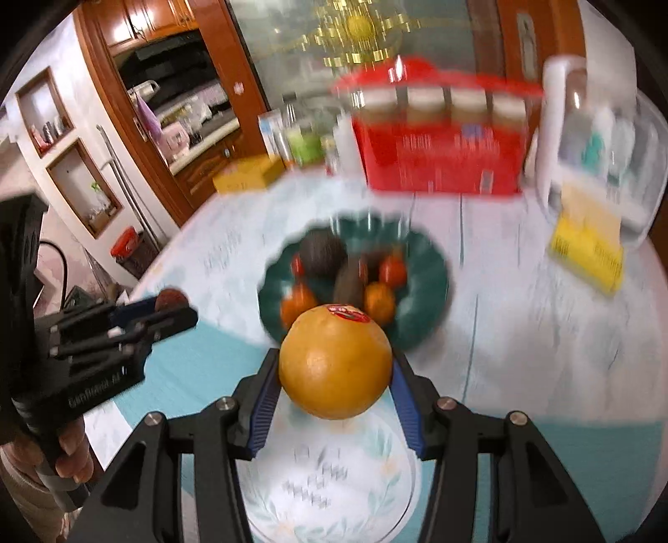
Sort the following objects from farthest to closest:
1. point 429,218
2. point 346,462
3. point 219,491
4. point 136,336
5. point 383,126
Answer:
point 429,218 > point 383,126 > point 346,462 > point 136,336 > point 219,491

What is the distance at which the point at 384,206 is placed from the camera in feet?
1.372

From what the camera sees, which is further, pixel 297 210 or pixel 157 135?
pixel 157 135

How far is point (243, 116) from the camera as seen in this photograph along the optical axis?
597 millimetres

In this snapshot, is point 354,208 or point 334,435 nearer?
point 334,435

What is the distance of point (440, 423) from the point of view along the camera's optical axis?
0.237 ft

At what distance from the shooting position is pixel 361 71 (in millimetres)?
283

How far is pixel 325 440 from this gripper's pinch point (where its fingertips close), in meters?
0.149

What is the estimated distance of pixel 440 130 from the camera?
0.295m

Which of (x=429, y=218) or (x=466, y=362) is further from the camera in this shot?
(x=429, y=218)

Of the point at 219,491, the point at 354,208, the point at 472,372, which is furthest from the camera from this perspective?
the point at 354,208

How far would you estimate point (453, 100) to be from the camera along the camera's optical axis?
0.864 feet

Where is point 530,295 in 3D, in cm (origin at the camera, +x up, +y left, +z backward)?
(-1.0, -24.7, -25.5)

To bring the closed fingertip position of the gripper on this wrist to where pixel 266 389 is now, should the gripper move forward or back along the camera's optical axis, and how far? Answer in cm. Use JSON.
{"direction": "back", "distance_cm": 4.1}

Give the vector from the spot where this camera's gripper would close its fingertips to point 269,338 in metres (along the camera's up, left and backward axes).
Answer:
(-0.028, 0.084, -0.182)

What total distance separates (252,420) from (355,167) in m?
0.526

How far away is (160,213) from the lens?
125.1cm

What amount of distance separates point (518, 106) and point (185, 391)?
626mm

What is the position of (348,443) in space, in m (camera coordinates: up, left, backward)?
(-0.152, -0.013, -0.216)

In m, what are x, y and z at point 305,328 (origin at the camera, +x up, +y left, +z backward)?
(-0.019, 0.013, -0.114)

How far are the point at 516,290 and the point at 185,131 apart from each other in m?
1.666

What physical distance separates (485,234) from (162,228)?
5.583 ft

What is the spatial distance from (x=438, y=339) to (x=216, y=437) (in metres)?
0.250

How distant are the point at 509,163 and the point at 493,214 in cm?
9.2

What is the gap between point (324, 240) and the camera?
30.1cm

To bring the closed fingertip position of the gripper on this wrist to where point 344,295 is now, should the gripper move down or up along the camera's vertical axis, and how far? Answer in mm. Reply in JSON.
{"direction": "up", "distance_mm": 29}

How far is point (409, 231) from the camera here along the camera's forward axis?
33.8 cm
